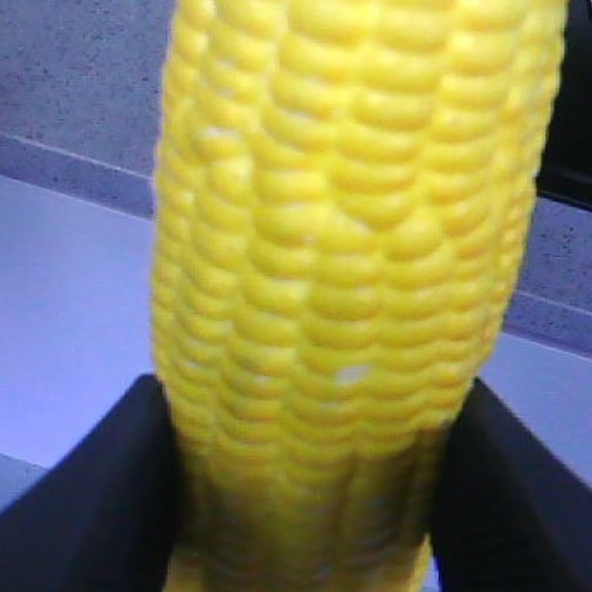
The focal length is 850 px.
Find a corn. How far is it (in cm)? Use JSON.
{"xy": [359, 75], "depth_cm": 7.9}
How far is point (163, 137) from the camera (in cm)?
9.5
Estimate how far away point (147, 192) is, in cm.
52.2
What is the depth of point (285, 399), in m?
0.10
